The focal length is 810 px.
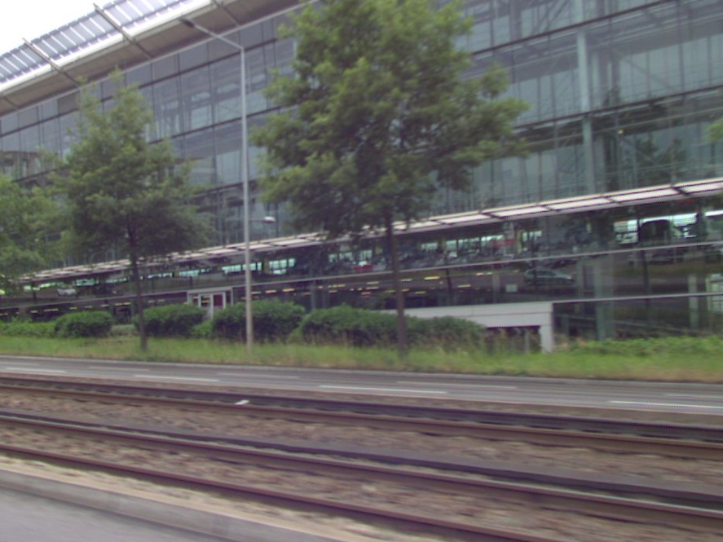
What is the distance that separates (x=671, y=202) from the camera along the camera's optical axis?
34.2m

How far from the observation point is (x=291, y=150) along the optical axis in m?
24.9

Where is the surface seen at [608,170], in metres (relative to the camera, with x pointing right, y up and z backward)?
(10.46, 4.18, -37.08)

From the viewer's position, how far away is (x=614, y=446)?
8.47 m

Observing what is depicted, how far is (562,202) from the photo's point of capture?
1327 inches

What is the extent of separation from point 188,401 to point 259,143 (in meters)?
13.6

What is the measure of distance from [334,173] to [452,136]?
4.41m

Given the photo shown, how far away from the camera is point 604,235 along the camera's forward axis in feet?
176

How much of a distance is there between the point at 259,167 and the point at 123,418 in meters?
13.7

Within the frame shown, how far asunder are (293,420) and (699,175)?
28692mm

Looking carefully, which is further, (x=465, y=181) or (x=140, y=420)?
(x=465, y=181)

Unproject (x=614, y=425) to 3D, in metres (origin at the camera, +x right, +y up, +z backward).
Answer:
(2.94, -1.78, -10.05)

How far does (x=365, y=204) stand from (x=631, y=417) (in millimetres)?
15365

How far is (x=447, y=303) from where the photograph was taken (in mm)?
43921

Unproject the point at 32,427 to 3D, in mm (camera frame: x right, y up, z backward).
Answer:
(-4476, -2068, -10517)

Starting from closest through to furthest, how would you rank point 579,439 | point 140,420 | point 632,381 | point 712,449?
point 712,449
point 579,439
point 140,420
point 632,381

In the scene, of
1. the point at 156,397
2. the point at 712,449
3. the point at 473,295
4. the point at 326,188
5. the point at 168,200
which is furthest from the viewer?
the point at 473,295

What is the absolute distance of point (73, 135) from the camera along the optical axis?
31.4m

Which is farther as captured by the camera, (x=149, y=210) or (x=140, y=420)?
(x=149, y=210)

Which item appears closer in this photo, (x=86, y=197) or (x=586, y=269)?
(x=86, y=197)

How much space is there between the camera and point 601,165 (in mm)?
37115

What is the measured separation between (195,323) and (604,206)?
19.0 meters

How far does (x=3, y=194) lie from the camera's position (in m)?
37.6
